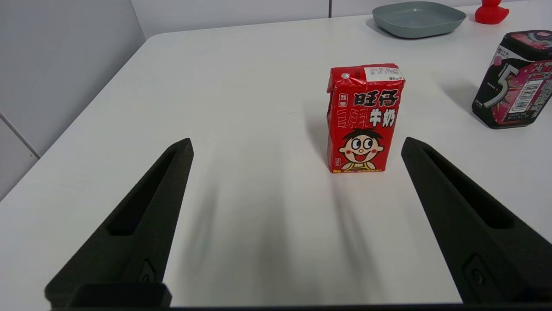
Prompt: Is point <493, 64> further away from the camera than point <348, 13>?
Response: Nope.

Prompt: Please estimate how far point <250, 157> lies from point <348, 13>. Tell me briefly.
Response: Approximately 45.6 cm.

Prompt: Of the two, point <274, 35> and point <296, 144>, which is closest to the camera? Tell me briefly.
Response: Point <296, 144>, by the look of it.

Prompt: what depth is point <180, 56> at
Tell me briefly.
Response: It's about 47.5 cm away.

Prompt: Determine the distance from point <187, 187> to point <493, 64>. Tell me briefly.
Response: 30.1 cm

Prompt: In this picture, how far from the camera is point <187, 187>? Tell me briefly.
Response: I'd estimate 24.4 cm.

